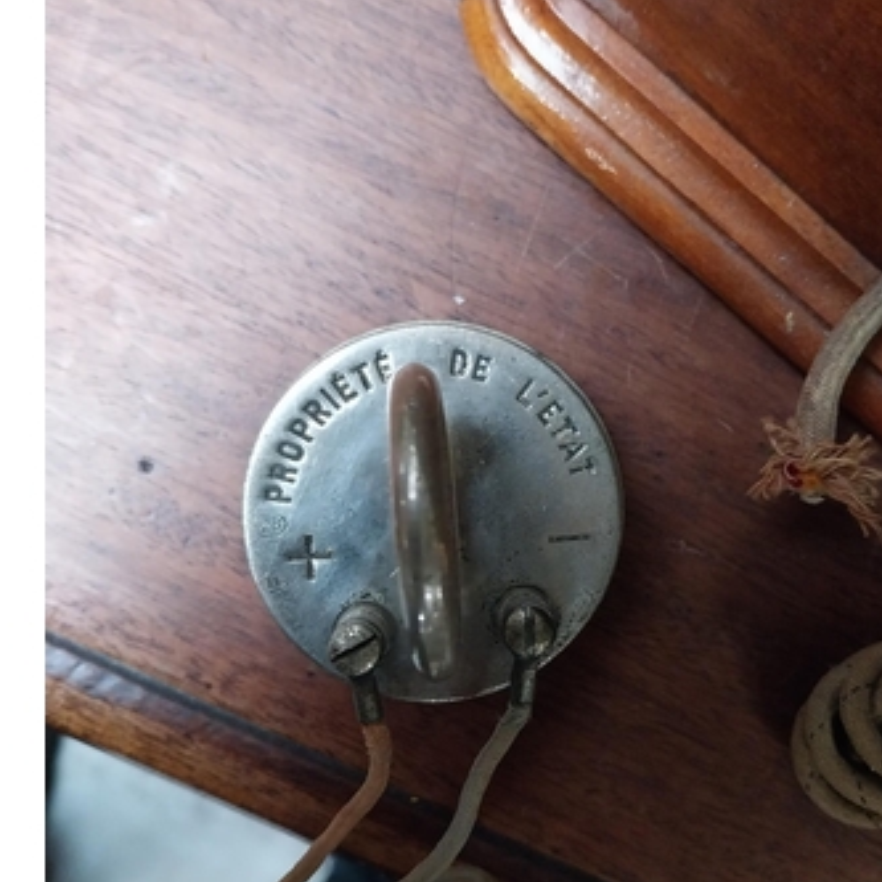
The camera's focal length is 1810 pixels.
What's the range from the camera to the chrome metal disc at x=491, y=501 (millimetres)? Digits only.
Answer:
302
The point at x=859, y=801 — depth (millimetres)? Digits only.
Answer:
299
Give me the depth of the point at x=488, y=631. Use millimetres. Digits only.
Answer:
303
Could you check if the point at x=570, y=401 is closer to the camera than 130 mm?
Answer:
No.
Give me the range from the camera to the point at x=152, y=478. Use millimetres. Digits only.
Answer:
317
